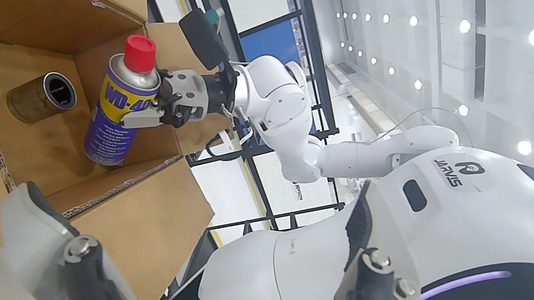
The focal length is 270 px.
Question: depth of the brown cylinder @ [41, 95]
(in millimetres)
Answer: 322

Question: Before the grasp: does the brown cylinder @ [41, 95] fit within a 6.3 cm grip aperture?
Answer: yes

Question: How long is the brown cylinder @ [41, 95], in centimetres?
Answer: 8.6

